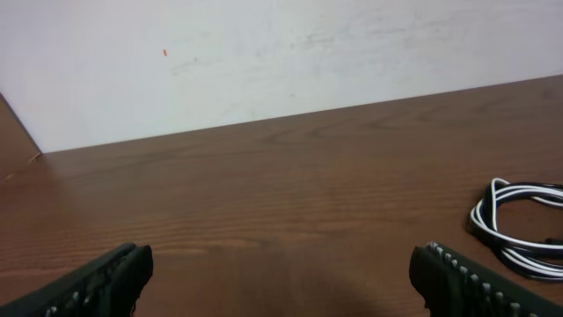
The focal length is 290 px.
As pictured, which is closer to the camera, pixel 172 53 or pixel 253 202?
pixel 253 202

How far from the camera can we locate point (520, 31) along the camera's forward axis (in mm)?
556

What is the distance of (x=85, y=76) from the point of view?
22.19 inches

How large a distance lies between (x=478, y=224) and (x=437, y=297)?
245 mm

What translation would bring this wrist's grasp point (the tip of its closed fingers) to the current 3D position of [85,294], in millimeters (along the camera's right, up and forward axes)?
(-45, 2, -29)

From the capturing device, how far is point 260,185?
42.0 cm

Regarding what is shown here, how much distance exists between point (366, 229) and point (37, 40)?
662mm

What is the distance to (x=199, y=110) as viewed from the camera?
60.7 cm

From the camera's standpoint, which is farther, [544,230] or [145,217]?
[145,217]

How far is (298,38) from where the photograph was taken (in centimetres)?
54.4

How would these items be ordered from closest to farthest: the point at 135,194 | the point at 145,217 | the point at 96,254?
the point at 96,254 < the point at 145,217 < the point at 135,194

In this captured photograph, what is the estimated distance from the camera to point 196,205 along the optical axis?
40.0 cm

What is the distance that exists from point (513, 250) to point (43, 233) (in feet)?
1.84

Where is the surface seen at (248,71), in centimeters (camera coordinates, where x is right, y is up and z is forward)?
(-7.0, 17.4, 57.1)

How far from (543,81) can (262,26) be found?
58.7 centimetres

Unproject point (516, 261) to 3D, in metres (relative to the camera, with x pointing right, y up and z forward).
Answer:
(0.204, -0.090, 0.248)

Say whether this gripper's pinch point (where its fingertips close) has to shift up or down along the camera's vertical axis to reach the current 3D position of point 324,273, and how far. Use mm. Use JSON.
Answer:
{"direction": "down", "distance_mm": 78}

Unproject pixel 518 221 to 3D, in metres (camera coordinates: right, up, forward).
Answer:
(0.247, -0.066, 0.297)

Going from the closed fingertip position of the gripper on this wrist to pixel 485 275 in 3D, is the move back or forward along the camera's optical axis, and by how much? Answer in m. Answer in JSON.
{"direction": "back", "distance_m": 0.023}

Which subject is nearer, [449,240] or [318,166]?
[449,240]

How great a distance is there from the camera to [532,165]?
1.209 feet

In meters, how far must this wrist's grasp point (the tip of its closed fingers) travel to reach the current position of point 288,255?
0.22

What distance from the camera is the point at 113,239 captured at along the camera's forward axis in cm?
36.2

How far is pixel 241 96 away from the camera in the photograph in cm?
59.6

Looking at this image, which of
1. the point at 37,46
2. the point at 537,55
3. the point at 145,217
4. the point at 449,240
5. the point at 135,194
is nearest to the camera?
the point at 449,240

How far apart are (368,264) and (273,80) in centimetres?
41.4

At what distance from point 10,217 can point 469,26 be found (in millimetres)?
863
